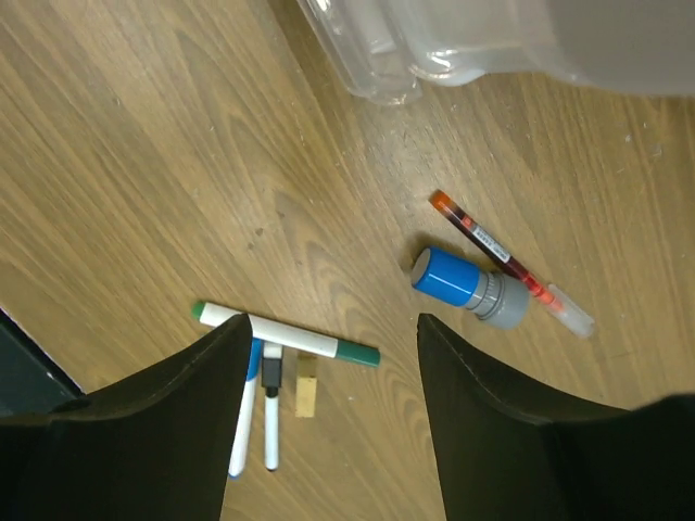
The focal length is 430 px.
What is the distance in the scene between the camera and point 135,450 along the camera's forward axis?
0.067m

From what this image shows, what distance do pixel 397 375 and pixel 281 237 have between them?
127 mm

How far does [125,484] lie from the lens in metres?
0.064

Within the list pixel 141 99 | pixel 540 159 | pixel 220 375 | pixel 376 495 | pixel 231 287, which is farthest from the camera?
pixel 376 495

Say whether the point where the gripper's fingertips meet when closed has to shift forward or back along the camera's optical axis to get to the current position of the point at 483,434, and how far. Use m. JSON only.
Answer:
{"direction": "back", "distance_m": 0.075}

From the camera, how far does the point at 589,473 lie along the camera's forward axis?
47 millimetres

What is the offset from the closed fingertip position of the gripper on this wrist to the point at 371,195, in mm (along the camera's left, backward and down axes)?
(-18, -95, -58)

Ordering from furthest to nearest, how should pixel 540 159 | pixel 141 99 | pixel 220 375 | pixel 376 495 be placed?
pixel 376 495, pixel 540 159, pixel 141 99, pixel 220 375

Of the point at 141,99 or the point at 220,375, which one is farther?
the point at 141,99

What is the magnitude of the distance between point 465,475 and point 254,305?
0.200 m

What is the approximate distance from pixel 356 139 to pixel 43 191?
6.84 inches

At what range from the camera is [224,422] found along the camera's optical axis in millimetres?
112

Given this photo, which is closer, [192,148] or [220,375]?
[220,375]

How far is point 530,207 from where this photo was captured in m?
0.253

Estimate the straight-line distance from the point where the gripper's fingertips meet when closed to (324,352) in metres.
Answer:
0.128

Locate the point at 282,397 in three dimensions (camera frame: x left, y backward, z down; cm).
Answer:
(4.7, -29.8, 9.5)

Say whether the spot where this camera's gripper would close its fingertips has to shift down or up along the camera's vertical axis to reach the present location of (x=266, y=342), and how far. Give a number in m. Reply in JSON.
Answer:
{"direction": "down", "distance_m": 0.031}

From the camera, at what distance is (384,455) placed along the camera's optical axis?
0.327m

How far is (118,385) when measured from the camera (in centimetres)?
8.5

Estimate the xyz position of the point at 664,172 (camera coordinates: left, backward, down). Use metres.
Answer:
(-0.185, -0.249, -0.054)

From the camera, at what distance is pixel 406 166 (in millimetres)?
238

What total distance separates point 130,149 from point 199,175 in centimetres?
3.7

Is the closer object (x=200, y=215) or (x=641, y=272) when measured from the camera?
(x=200, y=215)

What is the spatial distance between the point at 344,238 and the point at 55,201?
6.38 inches

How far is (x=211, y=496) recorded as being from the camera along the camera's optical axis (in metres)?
0.102

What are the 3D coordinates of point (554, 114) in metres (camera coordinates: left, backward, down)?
(-0.112, -0.231, -0.081)

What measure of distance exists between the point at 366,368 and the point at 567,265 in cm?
14.7
